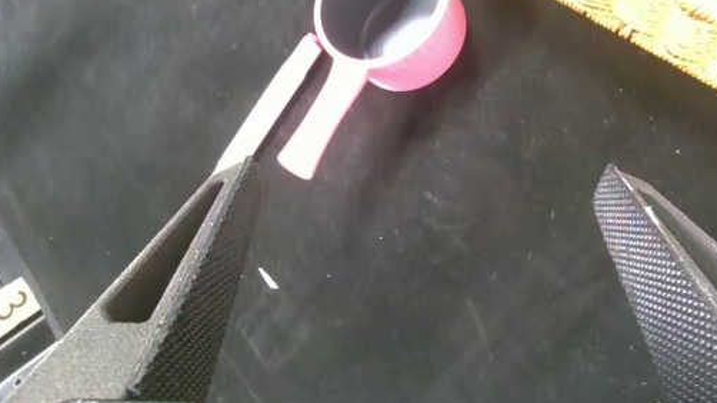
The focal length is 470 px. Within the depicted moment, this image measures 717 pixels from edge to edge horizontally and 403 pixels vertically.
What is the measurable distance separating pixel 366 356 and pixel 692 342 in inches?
9.48

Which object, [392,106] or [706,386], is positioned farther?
[392,106]

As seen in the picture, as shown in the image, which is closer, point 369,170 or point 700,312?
point 700,312

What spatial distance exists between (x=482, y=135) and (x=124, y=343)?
248 mm

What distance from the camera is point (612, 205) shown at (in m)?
0.114

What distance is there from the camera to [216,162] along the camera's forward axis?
1.266ft

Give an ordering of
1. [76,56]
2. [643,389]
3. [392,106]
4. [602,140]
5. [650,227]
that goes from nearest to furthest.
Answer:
[650,227], [643,389], [602,140], [392,106], [76,56]

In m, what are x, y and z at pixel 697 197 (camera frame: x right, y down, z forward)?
(0.177, -0.002, 0.227)

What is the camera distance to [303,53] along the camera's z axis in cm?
35.7

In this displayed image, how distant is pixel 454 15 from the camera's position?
275 mm

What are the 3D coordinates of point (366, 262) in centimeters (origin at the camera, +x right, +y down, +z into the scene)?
(0.6, 4.0, 31.1)

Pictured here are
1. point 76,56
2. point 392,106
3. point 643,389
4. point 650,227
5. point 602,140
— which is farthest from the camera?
point 76,56

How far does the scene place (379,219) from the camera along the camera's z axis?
311mm

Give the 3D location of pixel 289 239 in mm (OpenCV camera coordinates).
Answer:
(-49, 27, 342)

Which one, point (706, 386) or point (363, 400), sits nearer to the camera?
point (706, 386)

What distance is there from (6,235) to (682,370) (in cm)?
59.2

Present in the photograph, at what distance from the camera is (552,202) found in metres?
0.261

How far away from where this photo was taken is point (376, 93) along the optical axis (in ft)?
1.072

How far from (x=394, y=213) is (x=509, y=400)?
13.1cm

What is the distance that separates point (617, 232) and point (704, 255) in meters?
0.024

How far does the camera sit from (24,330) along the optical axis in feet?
1.647

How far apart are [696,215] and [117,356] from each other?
0.859 ft

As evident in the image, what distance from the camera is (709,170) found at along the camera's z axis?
0.226 metres
